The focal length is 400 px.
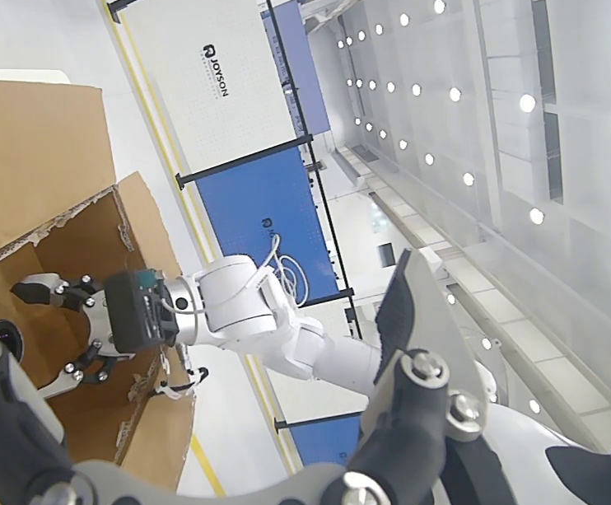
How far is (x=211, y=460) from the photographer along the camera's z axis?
8.193 ft

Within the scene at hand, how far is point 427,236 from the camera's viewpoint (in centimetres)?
770.1

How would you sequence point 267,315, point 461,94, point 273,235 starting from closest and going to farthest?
point 267,315, point 273,235, point 461,94

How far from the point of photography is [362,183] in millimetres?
7774

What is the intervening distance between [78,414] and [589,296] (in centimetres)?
644.0

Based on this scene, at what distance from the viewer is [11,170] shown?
10.06 inches

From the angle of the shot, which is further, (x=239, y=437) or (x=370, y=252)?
(x=370, y=252)

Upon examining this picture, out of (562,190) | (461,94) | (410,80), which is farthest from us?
(410,80)

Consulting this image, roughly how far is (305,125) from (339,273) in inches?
52.40

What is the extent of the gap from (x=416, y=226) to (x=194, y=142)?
5.58 metres

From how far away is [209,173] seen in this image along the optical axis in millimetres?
3143

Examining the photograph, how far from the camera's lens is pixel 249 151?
308.8 cm

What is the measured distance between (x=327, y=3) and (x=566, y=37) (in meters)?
3.49

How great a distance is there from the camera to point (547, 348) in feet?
19.61

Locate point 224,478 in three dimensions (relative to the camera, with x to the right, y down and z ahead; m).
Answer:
(-0.532, 1.523, 2.624)

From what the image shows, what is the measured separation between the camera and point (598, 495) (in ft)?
1.55

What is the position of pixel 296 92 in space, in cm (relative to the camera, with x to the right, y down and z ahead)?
(-6.2, -116.9, 290.4)

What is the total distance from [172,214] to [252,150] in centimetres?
80.9

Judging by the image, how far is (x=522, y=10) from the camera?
5.18 metres

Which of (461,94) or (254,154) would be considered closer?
(254,154)

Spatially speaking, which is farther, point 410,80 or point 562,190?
point 410,80

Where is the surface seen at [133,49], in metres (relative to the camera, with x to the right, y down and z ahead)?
(-1.249, -1.525, 2.680)

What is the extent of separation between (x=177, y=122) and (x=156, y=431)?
9.539 ft
